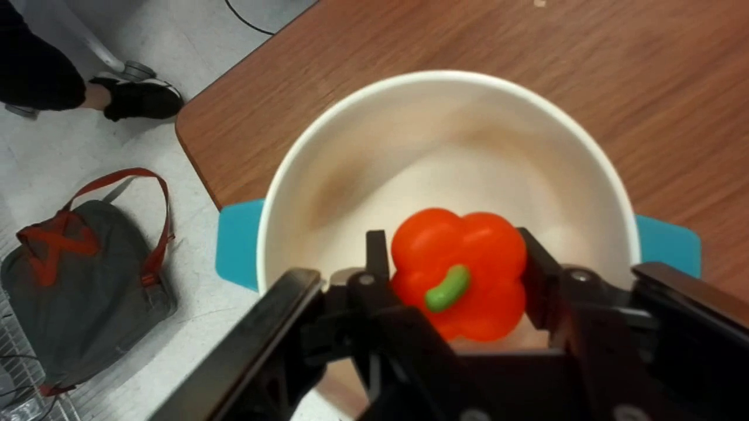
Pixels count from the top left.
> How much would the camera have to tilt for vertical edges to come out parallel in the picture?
~77 deg
